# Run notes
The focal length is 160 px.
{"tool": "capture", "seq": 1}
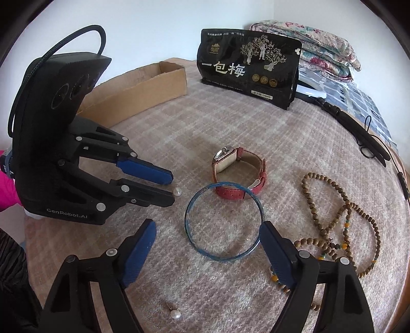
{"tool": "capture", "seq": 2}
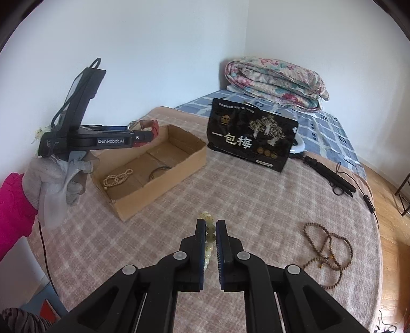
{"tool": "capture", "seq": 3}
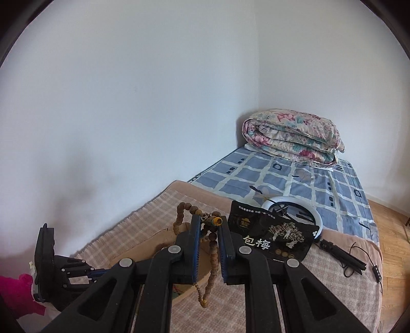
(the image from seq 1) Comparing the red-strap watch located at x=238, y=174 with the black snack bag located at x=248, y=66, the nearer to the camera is the red-strap watch.
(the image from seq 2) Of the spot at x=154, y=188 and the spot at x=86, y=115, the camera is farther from the spot at x=86, y=115.
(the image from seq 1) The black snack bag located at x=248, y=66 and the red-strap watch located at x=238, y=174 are 24.2 centimetres apart.
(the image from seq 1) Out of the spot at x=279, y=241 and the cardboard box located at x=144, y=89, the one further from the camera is the cardboard box located at x=144, y=89.
